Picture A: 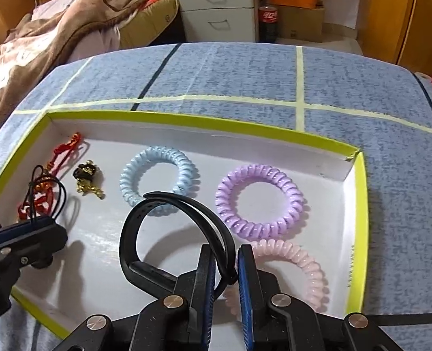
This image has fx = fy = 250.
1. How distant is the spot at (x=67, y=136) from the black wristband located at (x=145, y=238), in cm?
Approximately 16 centimeters
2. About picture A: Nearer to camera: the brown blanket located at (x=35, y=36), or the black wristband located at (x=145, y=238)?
The black wristband
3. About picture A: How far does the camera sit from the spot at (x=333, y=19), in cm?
Approximately 126 centimeters
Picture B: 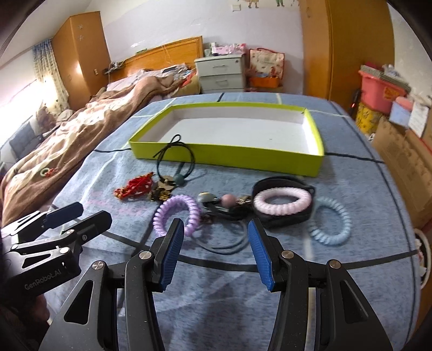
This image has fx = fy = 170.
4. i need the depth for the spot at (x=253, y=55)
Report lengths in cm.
Approximately 123 centimeters
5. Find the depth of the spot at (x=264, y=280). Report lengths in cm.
Approximately 7 centimeters
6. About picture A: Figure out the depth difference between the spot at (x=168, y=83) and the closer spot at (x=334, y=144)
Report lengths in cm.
Approximately 11 centimeters
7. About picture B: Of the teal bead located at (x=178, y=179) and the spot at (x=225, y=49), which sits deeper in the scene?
The spot at (x=225, y=49)
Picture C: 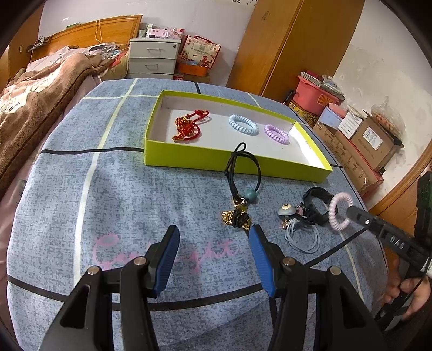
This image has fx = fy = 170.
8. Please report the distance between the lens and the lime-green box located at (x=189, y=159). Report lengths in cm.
Approximately 17 centimeters
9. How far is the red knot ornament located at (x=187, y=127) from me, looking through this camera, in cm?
Approximately 22 centimeters
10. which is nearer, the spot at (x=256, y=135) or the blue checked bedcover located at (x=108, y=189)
The blue checked bedcover located at (x=108, y=189)
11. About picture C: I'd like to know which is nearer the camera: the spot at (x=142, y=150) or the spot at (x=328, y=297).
The spot at (x=328, y=297)
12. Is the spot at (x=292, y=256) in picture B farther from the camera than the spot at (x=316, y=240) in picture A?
No
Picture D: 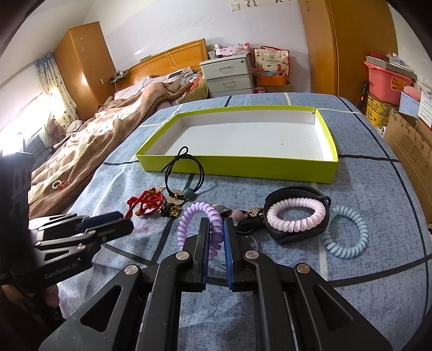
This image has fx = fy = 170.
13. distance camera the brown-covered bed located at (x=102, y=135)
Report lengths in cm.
Approximately 72 centimeters
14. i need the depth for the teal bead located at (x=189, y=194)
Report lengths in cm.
Approximately 19 centimeters
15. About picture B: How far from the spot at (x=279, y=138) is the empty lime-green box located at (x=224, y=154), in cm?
Approximately 10 centimeters
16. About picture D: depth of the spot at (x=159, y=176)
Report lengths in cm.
Approximately 24 centimeters
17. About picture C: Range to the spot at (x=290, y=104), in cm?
Approximately 102 centimeters
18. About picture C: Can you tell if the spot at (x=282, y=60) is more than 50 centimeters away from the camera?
Yes
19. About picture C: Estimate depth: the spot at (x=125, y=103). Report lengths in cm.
Approximately 24 centimeters
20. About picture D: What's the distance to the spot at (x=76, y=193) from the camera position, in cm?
Approximately 43 centimeters
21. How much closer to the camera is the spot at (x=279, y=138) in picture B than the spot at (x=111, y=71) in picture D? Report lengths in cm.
144 centimeters
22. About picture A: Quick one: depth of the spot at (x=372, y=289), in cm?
Approximately 11 centimeters
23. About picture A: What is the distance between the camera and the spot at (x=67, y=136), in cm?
Approximately 22 centimeters
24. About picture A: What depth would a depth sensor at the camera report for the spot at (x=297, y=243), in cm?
Approximately 13 centimeters
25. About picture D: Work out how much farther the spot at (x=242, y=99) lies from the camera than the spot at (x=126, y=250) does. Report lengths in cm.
Approximately 23 centimeters
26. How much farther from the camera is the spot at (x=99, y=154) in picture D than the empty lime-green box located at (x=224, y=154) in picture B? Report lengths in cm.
36 centimeters
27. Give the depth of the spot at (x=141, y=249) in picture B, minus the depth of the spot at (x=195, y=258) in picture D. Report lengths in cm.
7 centimeters
